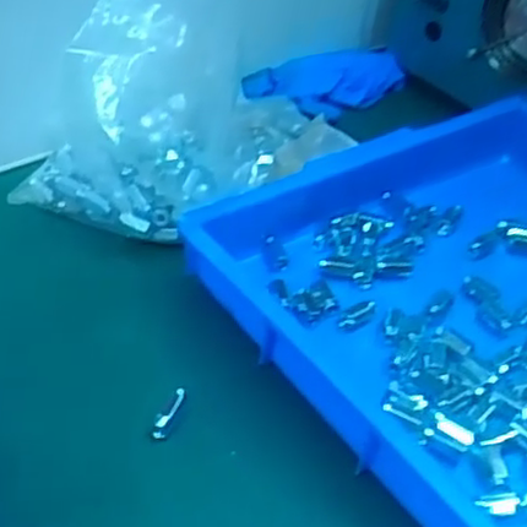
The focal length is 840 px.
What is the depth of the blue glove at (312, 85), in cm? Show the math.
Endpoints: (244, 96), (402, 70)
Physical size ≈ 12.6 cm
Size in pixels = √((402 - 244)² + (96 - 70)²) = 160 px
Depth = focal length × physical size / size in pixels = 840 × 12.6 / 160 = 66.2 cm
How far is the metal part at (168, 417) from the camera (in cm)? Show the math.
Endpoints: (181, 387), (155, 440)
Physical size ≈ 3.1 cm
Size in pixels = √((181 - 155)² + (440 - 387)²) = 59 px
Depth = focal length × physical size / size in pixels = 840 × 3.1 / 59 = 44.1 cm
